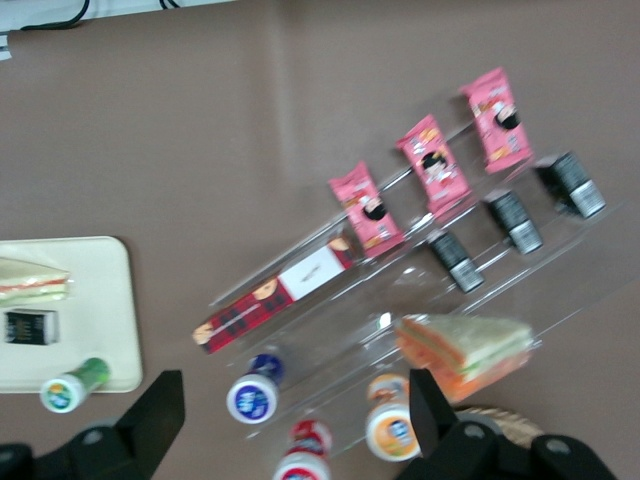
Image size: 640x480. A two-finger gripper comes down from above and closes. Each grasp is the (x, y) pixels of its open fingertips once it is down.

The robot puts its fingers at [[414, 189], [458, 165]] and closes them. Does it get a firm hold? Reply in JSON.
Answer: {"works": true}

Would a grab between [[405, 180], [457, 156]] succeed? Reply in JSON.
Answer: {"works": true}

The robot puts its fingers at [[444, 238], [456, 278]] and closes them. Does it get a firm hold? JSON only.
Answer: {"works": false, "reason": "too_narrow"}

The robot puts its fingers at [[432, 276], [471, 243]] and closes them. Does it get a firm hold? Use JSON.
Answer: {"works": true}

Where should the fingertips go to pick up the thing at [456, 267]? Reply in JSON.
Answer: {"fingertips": [[432, 271], [468, 245]]}

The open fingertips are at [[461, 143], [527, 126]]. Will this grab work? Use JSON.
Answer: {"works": true}

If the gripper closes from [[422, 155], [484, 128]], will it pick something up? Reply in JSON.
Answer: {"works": false, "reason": "finger_hits_object"}

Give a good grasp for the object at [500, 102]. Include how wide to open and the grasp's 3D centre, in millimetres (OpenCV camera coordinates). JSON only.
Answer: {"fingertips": [[456, 132], [520, 106]], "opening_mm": 89, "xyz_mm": [222, -164, 518]}

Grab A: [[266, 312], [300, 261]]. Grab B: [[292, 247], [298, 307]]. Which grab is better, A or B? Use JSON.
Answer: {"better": "B", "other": "too_narrow"}

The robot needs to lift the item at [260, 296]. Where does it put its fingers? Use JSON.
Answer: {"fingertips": [[263, 271], [289, 311]]}

